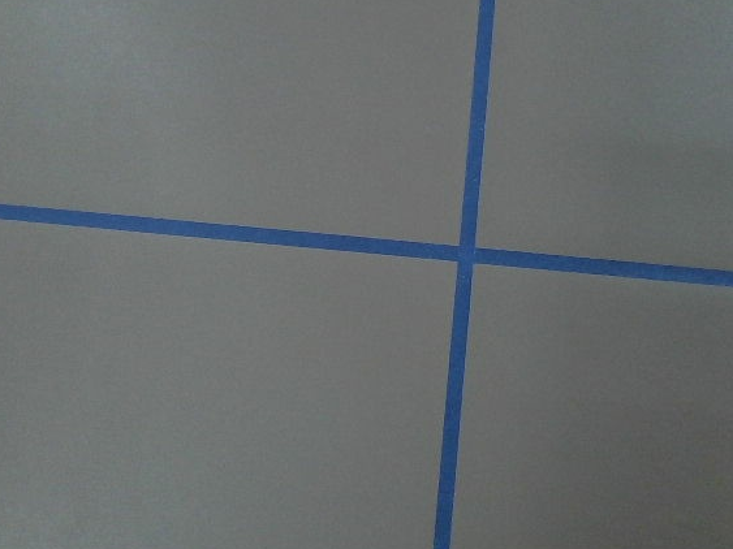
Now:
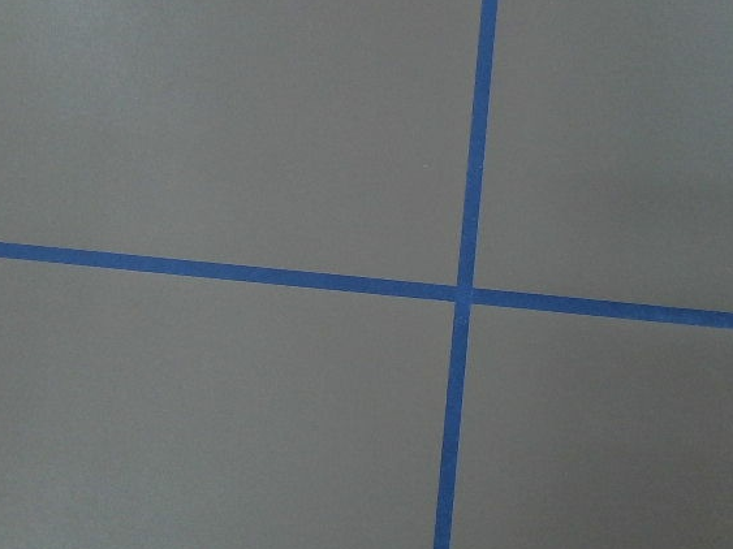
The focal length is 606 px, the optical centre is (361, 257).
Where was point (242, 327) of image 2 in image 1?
[245, 287]
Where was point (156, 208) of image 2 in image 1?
[160, 170]
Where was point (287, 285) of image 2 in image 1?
[290, 246]
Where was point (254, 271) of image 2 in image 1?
[257, 232]
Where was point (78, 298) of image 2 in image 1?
[81, 260]
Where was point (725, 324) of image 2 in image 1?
[724, 282]
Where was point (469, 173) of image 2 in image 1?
[471, 135]
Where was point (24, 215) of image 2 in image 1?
[27, 177]
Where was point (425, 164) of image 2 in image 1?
[427, 126]
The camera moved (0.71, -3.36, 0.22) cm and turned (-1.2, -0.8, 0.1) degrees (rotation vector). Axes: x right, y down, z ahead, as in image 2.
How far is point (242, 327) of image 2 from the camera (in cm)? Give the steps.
Same point in image 1: (245, 287)
Lens distortion: small
Corrected for the turn = (245, 287) rotated by (1.2, 0.8, -0.1) degrees = (254, 274)
Shift in y = 274 - 327 = -53 px
Pixels from centre = 274 - 257 = 17 px
Depth = (focal length * move down - pixels from centre * move ahead) / shift = (606 * (-3.36) - 17 * 0.22) / (-53) = (-2036.16 - 3.74) / (-53) = -2039.9 / (-53) = 38.5 cm
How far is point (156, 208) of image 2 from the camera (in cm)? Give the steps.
Same point in image 1: (160, 170)
Lens distortion: small
Corrected for the turn = (160, 170) rotated by (1.2, 0.8, -0.1) degrees = (169, 158)
Shift in y = 158 - 208 = -50 px
Pixels from centre = 158 - 257 = -99 px
Depth = (focal length * move down - pixels from centre * move ahead) / shift = (606 * (-3.36) - (-99) * 0.22) / (-50) = (-2036.16 - (-21.78)) / (-50) = -2014.38 / (-50) = 40.3 cm
